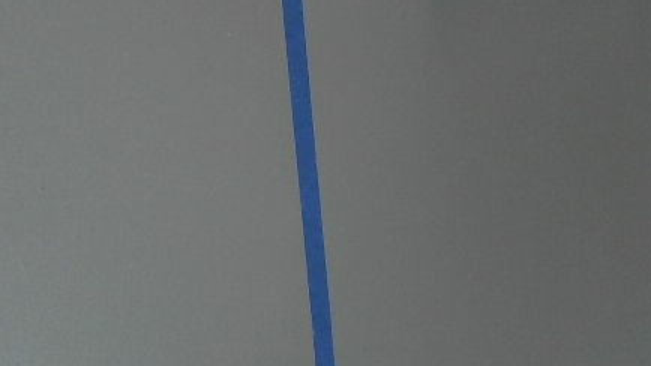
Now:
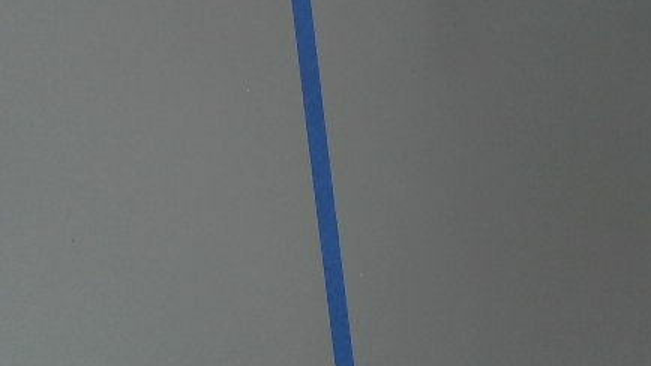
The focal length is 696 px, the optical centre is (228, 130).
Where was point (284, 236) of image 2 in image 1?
[262, 187]
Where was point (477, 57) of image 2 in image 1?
[470, 5]
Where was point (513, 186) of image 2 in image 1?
[501, 141]
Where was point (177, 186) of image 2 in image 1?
[152, 134]
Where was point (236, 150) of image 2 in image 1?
[214, 97]
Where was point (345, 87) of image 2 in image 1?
[330, 33]
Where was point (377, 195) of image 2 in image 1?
[360, 147]
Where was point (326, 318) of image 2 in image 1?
[303, 272]
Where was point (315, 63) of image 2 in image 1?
[299, 7]
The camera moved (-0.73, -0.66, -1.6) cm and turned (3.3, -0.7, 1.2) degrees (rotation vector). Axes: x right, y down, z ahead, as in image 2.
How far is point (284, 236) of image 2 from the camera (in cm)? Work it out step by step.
Match in image 1: (262, 187)
Lens distortion: small
Corrected for the turn = (262, 187) rotated by (-3.3, 0.7, -1.2) degrees = (272, 227)
Shift in x = 272 - 284 = -12 px
Pixels from centre = 272 - 228 = 44 px
Depth = (focal length * move right - pixels from centre * move ahead) / shift = (696 * (-0.73) - 44 * (-1.6)) / (-12) = (-508.08 - (-70.4)) / (-12) = -437.68 / (-12) = 36.5 cm
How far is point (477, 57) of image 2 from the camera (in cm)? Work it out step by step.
Match in image 1: (470, 5)
Lens distortion: small
Corrected for the turn = (470, 5) rotated by (-3.3, 0.7, -1.2) degrees = (475, 40)
Shift in y = 40 - 57 = -17 px
Pixels from centre = 40 - 130 = -90 px
Depth = (focal length * move down - pixels from centre * move ahead) / shift = (696 * (-0.66) - (-90) * (-1.6)) / (-17) = (-459.36 - 144) / (-17) = -603.36 / (-17) = 35.5 cm
